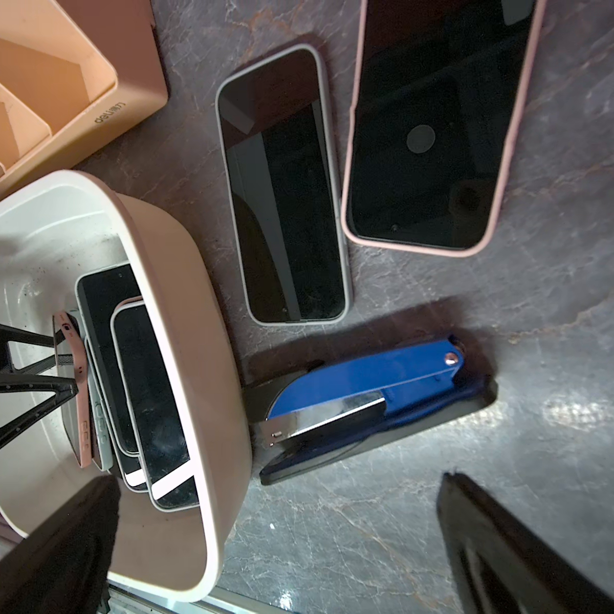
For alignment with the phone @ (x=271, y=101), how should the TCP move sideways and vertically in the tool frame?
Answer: Left: 0 inches, then up: 4 inches.
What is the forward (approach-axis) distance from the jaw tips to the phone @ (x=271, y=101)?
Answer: Approx. 7 inches.
